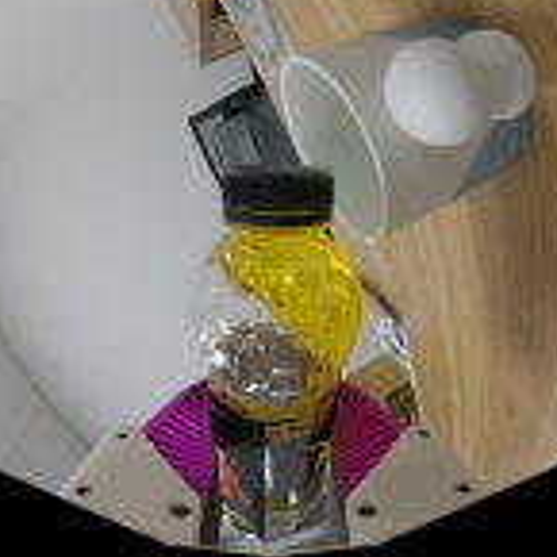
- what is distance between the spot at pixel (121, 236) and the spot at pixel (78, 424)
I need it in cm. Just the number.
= 144.7
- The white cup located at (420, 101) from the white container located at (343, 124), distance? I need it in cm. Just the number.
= 9.6
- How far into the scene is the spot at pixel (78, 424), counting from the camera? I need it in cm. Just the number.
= 188.5
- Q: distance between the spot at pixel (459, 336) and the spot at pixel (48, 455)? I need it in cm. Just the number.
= 229.9
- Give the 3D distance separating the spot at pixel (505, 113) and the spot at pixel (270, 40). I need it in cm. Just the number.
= 36.9
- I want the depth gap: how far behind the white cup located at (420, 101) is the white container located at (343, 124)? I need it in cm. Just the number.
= 8.9
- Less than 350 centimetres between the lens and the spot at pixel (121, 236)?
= yes
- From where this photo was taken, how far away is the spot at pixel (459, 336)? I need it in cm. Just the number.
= 29.3
